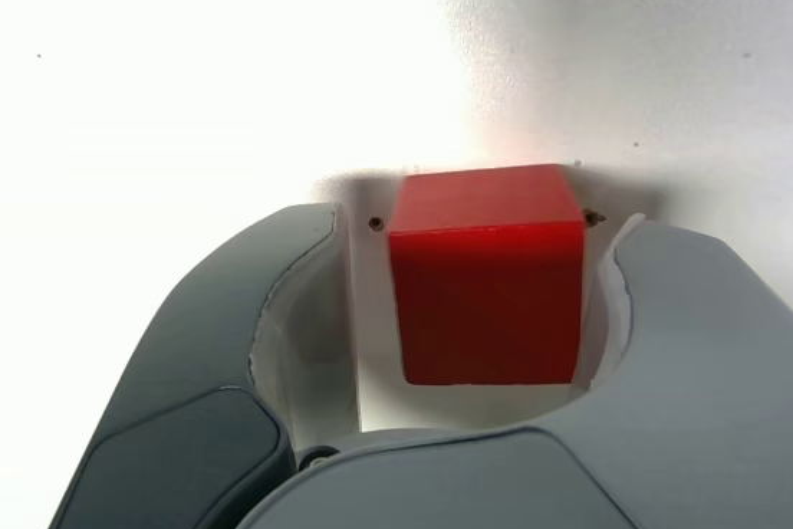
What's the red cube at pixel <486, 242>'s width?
Roughly 3.9 cm.
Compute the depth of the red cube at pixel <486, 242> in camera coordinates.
Roughly 11.5 cm.
